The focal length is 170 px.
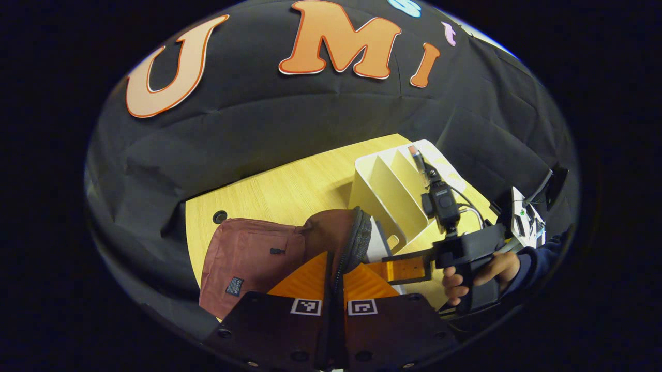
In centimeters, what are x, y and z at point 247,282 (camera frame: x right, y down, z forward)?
(-17.0, 22.1, 25.4)

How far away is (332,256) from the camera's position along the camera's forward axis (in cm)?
13.0

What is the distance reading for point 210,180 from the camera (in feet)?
1.465

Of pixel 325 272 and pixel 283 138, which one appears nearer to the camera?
pixel 325 272

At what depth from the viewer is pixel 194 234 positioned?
379mm

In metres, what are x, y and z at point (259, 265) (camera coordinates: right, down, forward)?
(-0.149, 0.185, 0.291)

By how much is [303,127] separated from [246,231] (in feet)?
1.238

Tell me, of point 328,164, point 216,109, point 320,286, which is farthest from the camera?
point 328,164

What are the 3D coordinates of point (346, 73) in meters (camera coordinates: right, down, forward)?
(0.044, -0.368, 0.352)

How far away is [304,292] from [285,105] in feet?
1.456

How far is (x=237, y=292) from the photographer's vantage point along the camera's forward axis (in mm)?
223

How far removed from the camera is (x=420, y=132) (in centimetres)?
89.9

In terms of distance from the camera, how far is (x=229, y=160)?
433 mm

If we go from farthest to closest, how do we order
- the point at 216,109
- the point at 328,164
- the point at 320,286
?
the point at 328,164 → the point at 216,109 → the point at 320,286

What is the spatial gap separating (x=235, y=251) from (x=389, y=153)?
0.463m

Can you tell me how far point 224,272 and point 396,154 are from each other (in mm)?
531

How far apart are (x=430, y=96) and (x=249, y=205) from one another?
1.027 m

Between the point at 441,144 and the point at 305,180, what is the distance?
1187 mm

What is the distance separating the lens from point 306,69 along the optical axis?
297 mm

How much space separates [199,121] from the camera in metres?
0.274

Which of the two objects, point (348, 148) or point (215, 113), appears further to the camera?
point (348, 148)

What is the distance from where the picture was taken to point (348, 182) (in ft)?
1.888

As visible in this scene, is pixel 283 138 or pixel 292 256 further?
pixel 283 138
